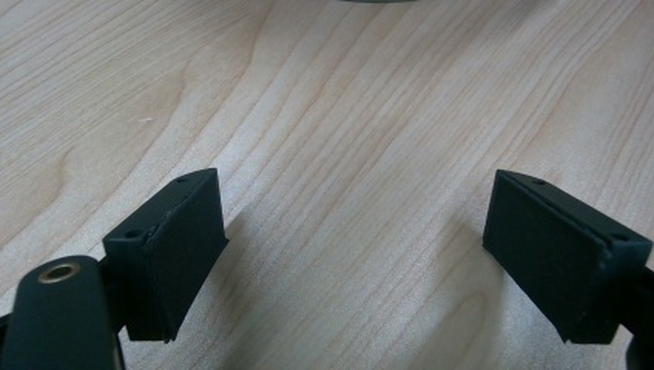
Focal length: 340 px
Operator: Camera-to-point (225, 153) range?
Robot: 115 millimetres
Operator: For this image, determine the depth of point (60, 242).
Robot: 101 millimetres
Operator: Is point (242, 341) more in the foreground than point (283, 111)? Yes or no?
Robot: yes
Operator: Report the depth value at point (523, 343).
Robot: 89 millimetres
